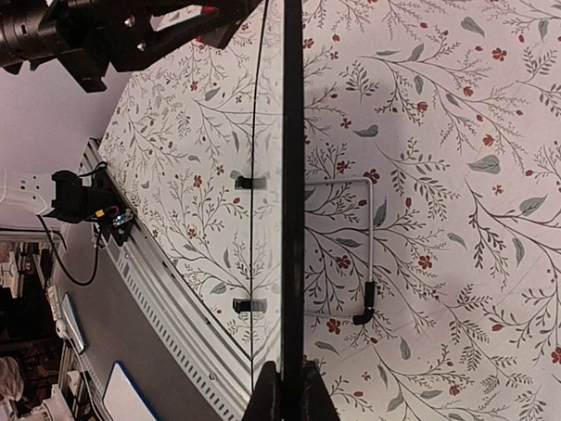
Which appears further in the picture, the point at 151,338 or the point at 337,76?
the point at 151,338

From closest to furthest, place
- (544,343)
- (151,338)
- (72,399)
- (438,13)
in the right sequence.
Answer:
(544,343) → (438,13) → (151,338) → (72,399)

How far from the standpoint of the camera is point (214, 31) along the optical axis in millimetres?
163

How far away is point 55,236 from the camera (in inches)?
29.14

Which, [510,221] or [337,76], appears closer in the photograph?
[510,221]

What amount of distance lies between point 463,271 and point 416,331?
7.7 centimetres

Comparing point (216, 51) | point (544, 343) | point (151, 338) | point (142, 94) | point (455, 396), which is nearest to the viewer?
point (544, 343)

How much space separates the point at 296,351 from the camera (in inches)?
2.94

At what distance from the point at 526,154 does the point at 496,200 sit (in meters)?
0.057

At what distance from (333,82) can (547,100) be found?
244 millimetres

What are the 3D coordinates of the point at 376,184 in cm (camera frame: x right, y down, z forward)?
(10.0, -2.8, 32.0)

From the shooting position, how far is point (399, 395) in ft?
0.939

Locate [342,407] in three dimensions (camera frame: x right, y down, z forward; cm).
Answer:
(7.2, 23.2, 31.8)

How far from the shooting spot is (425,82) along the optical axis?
29.5 cm

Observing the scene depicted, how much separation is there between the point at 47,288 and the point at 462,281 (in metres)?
1.129

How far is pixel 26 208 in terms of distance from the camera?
1.332 feet

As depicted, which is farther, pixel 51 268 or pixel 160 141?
pixel 51 268

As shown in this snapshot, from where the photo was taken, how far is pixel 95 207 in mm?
528

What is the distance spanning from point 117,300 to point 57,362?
3.020 m

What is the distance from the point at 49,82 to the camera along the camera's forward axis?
0.526 meters

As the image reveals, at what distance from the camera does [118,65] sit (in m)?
0.163

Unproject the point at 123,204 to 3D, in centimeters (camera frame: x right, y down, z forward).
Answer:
(-30.0, -1.2, 55.6)

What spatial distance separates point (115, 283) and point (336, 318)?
18.20 inches
